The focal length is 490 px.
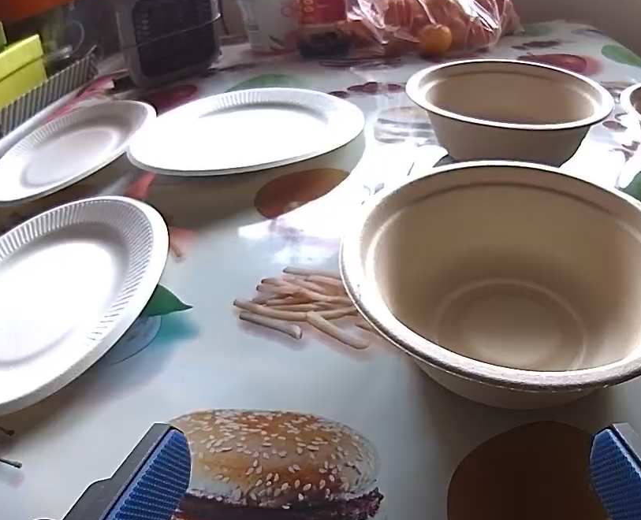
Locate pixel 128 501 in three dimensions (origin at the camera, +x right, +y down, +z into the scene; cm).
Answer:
(-3.8, 4.5, 8.0)

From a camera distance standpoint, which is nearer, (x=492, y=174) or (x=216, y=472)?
(x=216, y=472)

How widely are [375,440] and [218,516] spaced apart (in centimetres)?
6.1

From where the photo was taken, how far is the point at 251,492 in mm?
152

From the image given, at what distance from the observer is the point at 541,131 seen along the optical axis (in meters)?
0.23

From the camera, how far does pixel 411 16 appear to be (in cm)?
50.5

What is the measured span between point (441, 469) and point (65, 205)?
0.973 ft

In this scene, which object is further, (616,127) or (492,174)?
(616,127)

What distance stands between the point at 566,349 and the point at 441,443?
0.225 feet

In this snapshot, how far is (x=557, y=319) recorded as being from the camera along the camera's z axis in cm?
18.9

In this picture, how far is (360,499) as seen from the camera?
0.472 ft

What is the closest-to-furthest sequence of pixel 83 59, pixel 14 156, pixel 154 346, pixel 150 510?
1. pixel 150 510
2. pixel 154 346
3. pixel 14 156
4. pixel 83 59

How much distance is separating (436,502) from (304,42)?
0.53 m

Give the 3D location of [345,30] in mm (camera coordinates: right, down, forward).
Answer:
(23, -275, 536)

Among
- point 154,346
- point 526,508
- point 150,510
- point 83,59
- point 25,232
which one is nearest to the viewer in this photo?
point 150,510

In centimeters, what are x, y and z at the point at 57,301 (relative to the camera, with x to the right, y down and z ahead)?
(-14.9, 2.1, 24.6)

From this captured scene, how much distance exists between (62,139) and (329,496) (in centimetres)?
44.1

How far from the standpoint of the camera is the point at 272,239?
0.26 meters

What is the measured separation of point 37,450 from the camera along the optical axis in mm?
171

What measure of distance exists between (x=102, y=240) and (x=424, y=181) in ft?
0.65

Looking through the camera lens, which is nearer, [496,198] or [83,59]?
[496,198]

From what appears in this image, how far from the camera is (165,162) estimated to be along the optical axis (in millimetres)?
320

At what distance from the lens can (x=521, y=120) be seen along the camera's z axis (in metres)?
0.32
